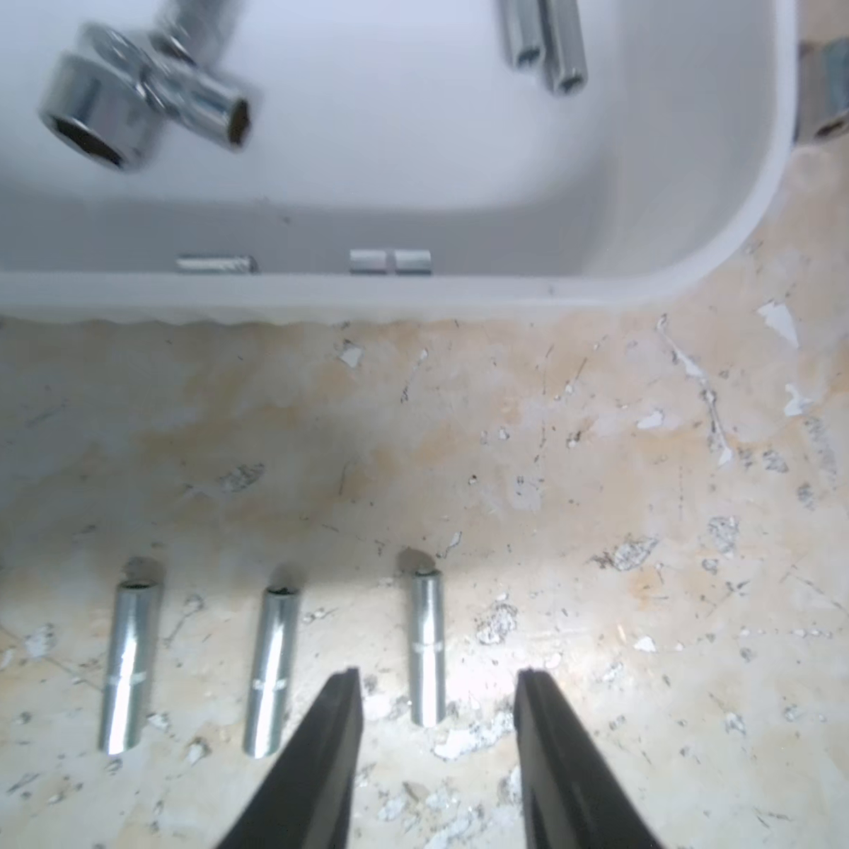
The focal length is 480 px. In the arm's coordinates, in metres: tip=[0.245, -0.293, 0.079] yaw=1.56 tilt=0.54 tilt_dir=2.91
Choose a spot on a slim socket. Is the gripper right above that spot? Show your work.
Slim socket: pixel (272, 667)
Going straight down, the gripper lands at: (426, 599)
Gap right in the picture ≈ -0.049 m
Gap up in the picture ≈ -0.018 m
Picture right, in the arm's axes = (cos(yaw), sin(yaw)) = (cos(1.56), sin(1.56)) = (0.011, 1.000)
Picture up, in the arm's axes = (-sin(yaw), cos(yaw)) = (-1.000, 0.011)
Move = gap right * picture right + gap up * picture up = -0.049 * (0.011, 1.000) + (-0.018) * (-1.000, 0.011) = (0.017, -0.049) m
Goal = tip + move = (0.245, -0.293) + (0.017, -0.049) = (0.262, -0.342) m
Length of the move = sqrt(0.017^2 + (-0.049)^2) = 0.052 m
Lined up (within 0.02 m)? 0.052 >= 0.02, so no
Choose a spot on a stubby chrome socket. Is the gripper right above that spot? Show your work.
Stubby chrome socket: pixel (135, 593)
Going straight down, the gripper lands at: (426, 599)
Gap right in the picture ≈ -0.089 m
Gap up in the picture ≈ 0.006 m
Picture right, in the arm's axes = (cos(yaw), sin(yaw)) = (cos(1.56), sin(1.56)) = (0.011, 1.000)
Picture up, in the arm's axes = (-sin(yaw), cos(yaw)) = (-1.000, 0.011)
Move = gap right * picture right + gap up * picture up = -0.089 * (0.011, 1.000) + 0.006 * (-1.000, 0.011) = (-0.007, -0.089) m
Goal = tip + move = (0.245, -0.293) + (-0.007, -0.089) = (0.238, -0.382) m
Length of the move = sqrt((-0.007)^2 + (-0.089)^2) = 0.089 m
Lined up (within 0.02 m)? 0.089 >= 0.02, so no
